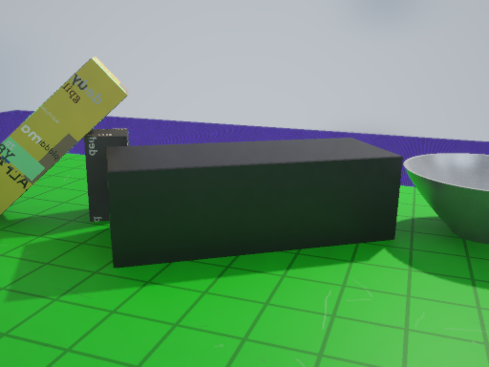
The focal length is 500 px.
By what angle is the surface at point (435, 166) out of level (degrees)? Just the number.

56

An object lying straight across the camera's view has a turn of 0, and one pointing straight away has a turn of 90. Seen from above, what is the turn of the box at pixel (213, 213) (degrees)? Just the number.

16

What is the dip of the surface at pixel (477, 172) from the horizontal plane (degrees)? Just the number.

53

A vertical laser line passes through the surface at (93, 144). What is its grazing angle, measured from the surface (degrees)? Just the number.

0

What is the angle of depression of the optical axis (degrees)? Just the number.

15

